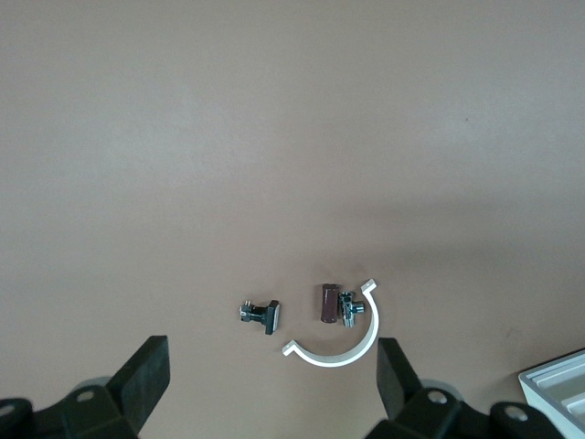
### what is distance of the white C-shaped clip seen at column 344, row 360 to the camera
No need to be exact. Write numbers in words.
six hundred twelve millimetres

### Say how far the point at column 425, row 182 is from the white C-shaped clip seen at column 344, row 360. No need to be exact. Write numbers in words.
three hundred thirty-four millimetres

### What's the distance from my viewpoint to the point at column 430, row 319? No need to be exact. Write numbers in words.
six hundred twenty-four millimetres

### what is distance of the point at column 504, row 269 to the camera
No need to be exact. Write numbers in words.
six hundred twelve millimetres

### distance from the point at column 504, row 269 to the point at column 350, row 273? No need to be exact. Write numbers in words.
two hundred sixty-nine millimetres

